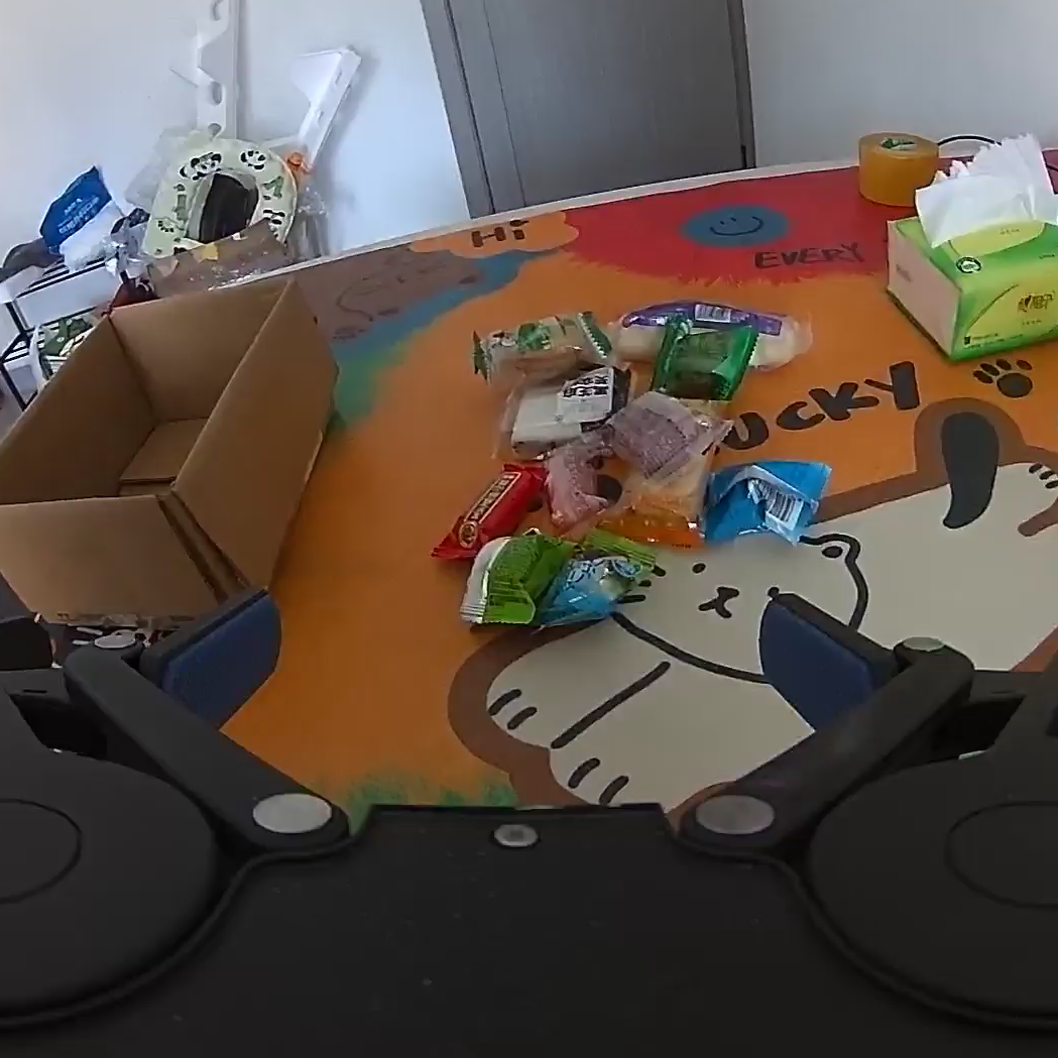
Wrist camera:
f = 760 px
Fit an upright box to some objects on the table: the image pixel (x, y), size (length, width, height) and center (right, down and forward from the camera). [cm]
1. blue snack packet: [606, 566]; [5.6, 3.3, 2.7]; [3.1, 2.9, 33.6] cm
2. blue snack packet: [781, 498]; [5.8, 3.6, 3.4]; [11.2, -0.8, 34.7] cm

